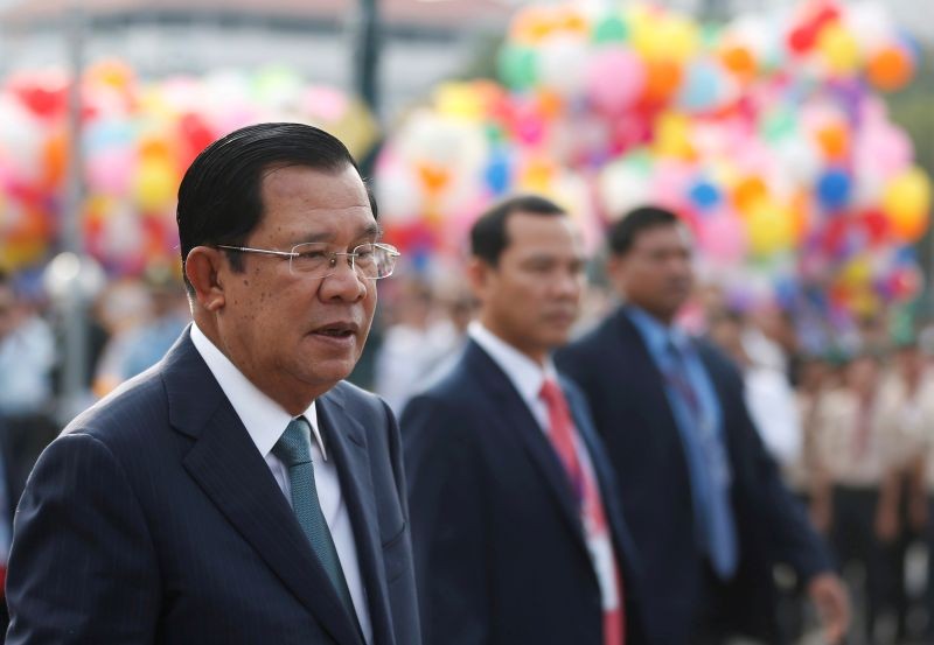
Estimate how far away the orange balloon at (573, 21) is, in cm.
1746.9
